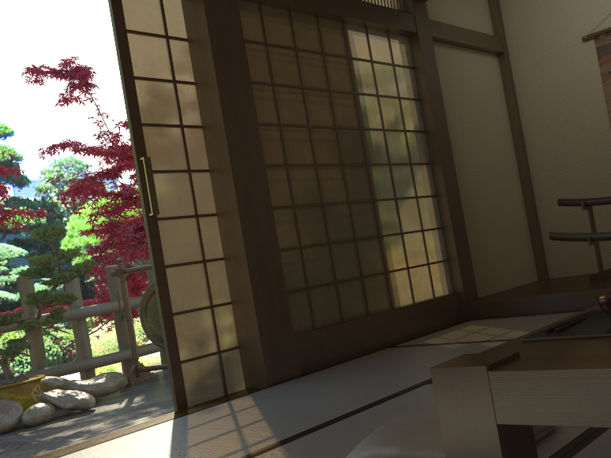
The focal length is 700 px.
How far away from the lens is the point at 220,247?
393cm

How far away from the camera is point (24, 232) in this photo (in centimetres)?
940

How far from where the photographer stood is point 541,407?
1207mm

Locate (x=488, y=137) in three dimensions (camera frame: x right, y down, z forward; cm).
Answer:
(158, -79, 598)

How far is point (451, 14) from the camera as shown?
19.2ft

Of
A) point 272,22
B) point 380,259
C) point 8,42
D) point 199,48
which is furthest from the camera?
point 8,42

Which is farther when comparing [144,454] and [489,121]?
[489,121]

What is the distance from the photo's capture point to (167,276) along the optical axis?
3.66 m

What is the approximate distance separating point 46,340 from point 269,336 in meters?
6.46

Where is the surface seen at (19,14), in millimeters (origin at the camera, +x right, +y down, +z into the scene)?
(-3875, -2911, 9770)

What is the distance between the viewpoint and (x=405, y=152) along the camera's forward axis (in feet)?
16.8

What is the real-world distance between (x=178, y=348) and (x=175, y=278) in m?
0.36

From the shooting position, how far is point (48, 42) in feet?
32.5

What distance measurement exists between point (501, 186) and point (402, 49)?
5.12 feet

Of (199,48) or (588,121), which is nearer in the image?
(199,48)

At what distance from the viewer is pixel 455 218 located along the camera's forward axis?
5280 millimetres

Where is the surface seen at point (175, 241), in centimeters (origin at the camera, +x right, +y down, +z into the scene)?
(-68, 7, 373)

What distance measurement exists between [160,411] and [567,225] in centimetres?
384

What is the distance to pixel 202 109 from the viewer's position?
394 cm

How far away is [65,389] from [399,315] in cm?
246

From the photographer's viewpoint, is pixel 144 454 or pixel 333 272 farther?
pixel 333 272

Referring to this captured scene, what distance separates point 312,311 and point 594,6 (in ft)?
12.1

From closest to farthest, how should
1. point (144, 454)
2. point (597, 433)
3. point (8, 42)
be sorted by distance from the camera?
point (597, 433), point (144, 454), point (8, 42)
